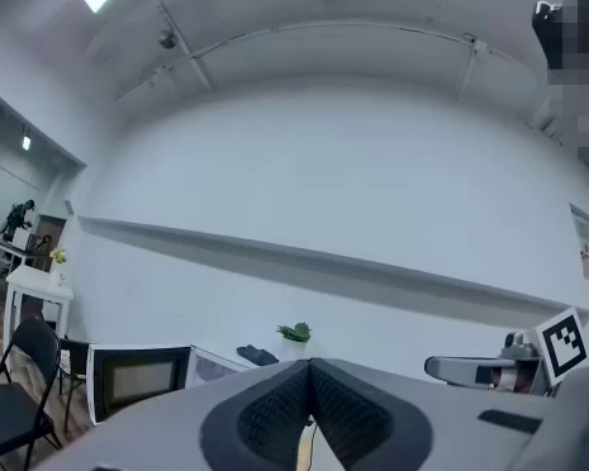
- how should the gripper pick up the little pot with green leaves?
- grip the pot gently, not the leaves, and keep it upright
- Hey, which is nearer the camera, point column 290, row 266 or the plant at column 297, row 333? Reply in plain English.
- I'd say the plant at column 297, row 333.
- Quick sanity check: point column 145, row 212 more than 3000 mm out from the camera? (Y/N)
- N.
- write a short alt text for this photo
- a tilted wide-angle view from a gripper of a white-walled room with furniture along the edges.
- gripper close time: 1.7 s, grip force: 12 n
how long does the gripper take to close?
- 1.7 s
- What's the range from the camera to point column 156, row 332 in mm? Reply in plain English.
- I'd estimate 1000 mm.
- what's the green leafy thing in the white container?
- a small potted plant
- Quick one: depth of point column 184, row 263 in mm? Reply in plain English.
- Its depth is about 1114 mm.
